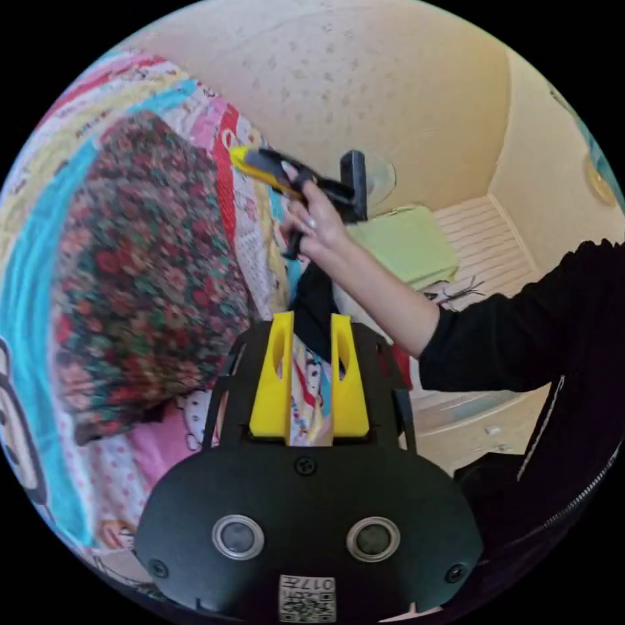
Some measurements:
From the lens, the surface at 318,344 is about 43.6cm away.
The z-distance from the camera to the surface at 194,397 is 18.2cm.
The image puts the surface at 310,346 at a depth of 44.4cm.
